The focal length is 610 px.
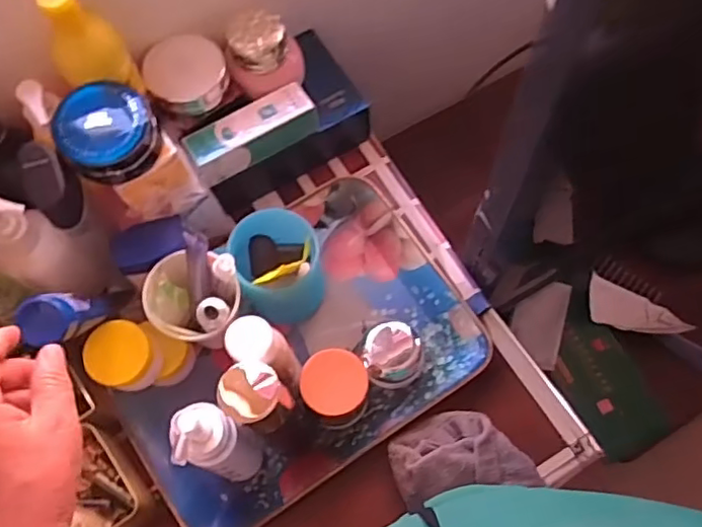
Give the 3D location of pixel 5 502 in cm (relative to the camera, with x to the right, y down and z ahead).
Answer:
(-18.4, 12.9, 32.5)

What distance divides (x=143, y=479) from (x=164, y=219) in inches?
9.35

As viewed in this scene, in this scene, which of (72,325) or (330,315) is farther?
(330,315)

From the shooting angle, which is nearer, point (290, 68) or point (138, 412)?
point (138, 412)

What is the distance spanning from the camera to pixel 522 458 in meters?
0.521

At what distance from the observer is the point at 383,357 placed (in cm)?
55.4

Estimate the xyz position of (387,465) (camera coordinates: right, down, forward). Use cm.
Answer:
(3.5, 18.9, 54.3)

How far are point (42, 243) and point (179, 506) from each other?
258mm

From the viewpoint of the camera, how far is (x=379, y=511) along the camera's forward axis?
552 mm

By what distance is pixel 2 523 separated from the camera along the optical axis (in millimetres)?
323

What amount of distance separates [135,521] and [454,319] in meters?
0.352

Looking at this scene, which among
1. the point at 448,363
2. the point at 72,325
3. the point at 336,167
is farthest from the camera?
the point at 336,167

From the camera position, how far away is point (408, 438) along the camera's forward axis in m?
0.552

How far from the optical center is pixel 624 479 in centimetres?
215.4

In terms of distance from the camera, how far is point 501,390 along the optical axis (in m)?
0.584

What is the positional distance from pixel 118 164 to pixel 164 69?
120 millimetres

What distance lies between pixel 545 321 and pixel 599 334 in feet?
0.224

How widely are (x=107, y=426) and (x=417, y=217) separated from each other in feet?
1.201

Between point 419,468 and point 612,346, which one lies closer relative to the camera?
point 419,468

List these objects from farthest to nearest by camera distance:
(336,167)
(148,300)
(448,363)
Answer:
(336,167) > (448,363) > (148,300)

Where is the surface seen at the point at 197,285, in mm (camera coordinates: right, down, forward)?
(-132, 23, 549)

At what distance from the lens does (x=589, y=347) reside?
725 mm

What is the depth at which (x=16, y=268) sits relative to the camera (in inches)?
21.95
